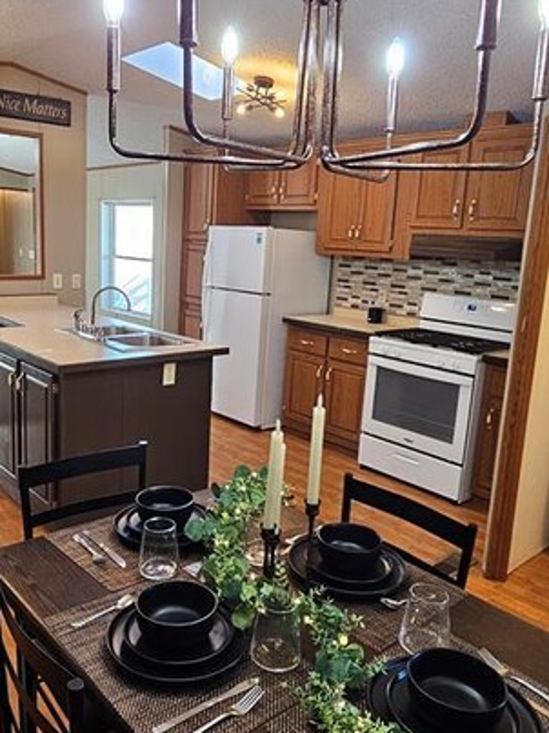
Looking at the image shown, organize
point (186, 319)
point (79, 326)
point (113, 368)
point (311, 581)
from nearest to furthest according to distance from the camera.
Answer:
point (311, 581)
point (113, 368)
point (79, 326)
point (186, 319)

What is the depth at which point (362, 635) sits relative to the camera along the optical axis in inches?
55.0

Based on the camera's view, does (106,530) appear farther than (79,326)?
No

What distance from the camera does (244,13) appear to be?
3423 mm

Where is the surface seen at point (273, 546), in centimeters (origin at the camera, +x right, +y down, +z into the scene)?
(-1, 42, 148)

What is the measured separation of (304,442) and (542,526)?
1920 mm

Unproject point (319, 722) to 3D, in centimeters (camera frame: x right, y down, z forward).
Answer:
(7, 61, 111)

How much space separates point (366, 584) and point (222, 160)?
105 centimetres

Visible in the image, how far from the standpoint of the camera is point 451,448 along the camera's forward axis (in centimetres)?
388

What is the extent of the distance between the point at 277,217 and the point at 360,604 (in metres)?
4.73

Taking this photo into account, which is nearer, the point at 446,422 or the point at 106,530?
the point at 106,530

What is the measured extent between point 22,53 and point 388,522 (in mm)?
3779

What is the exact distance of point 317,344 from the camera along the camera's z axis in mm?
4859

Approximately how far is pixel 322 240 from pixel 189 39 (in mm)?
3906

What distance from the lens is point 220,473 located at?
13.8ft

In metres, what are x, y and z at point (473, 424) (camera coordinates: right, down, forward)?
(1.14, 0.34, 3.82)

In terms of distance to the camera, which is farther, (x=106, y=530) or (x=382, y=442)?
(x=382, y=442)

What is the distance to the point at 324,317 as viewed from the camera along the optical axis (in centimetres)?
522

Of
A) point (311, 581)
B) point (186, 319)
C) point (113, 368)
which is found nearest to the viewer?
point (311, 581)

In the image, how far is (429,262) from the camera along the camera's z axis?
15.6 feet

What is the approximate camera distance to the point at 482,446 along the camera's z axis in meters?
3.87

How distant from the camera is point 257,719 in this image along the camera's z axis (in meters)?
1.12

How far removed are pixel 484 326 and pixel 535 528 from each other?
1.45 meters
